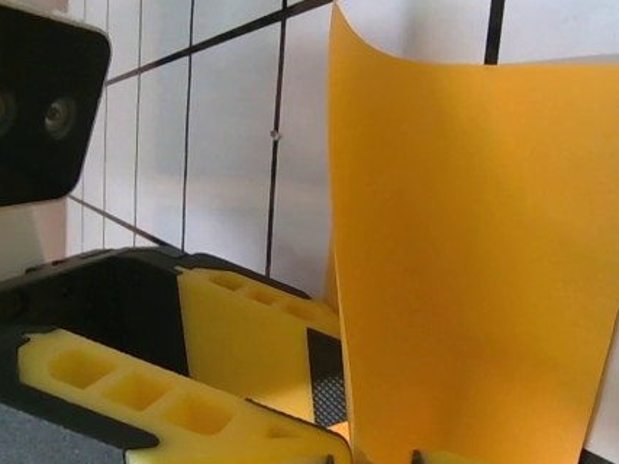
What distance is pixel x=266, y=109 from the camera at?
I'd say 21.5 cm.

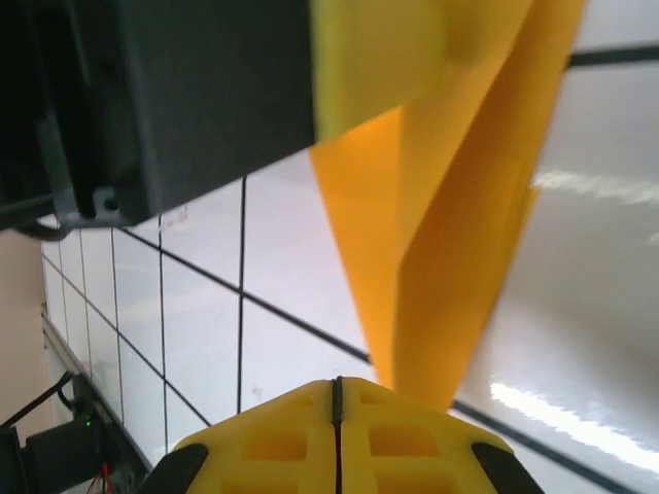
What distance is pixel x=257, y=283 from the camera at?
I'd say 19.8 cm.

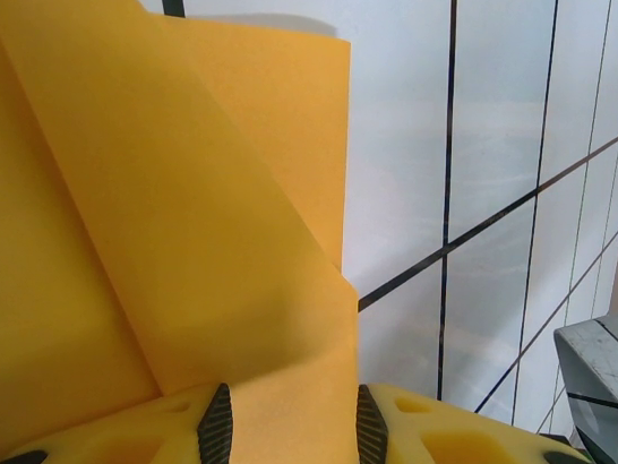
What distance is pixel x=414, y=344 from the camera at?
I'd say 16.1 cm.

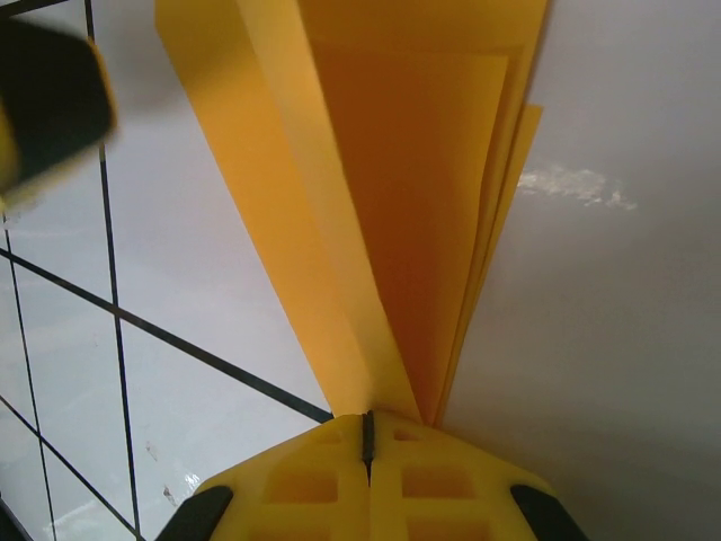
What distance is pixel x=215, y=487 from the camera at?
I'd say 6.4 cm.

